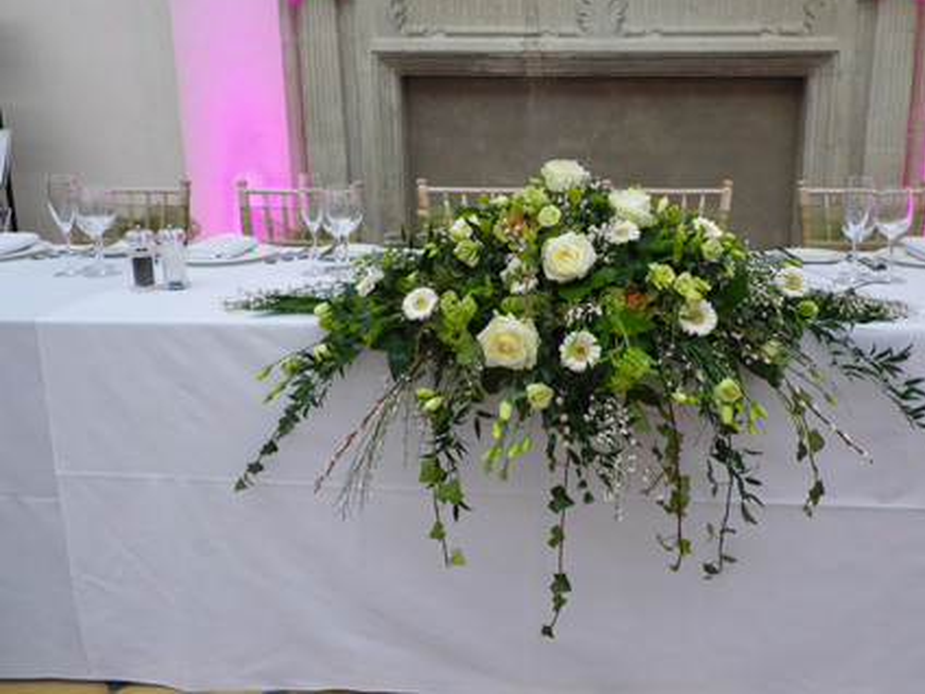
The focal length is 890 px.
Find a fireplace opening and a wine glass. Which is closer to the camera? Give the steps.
Fireplace opening: pixel (618, 134), depth ≈ 397.6 cm
Wine glass: pixel (858, 219), depth ≈ 178.4 cm
Compare the depths: 178.4 < 397.6
Answer: wine glass
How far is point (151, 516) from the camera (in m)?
1.58
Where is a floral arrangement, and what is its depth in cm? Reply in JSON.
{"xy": [585, 356], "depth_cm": 131.1}
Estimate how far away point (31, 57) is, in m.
3.94
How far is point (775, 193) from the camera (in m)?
4.01
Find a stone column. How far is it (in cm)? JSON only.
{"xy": [891, 75], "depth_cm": 359.6}
